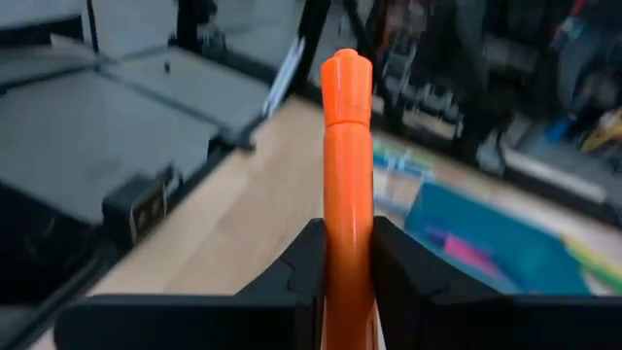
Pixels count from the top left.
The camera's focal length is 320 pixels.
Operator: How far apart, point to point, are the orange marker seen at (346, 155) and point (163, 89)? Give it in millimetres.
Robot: 2344mm
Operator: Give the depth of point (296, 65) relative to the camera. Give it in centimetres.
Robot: 57.5cm
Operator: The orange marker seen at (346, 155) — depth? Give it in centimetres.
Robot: 9.5cm
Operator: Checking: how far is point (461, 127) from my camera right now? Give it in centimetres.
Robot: 60.5cm
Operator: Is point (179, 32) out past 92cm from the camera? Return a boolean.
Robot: false
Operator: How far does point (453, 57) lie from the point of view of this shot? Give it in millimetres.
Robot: 211mm
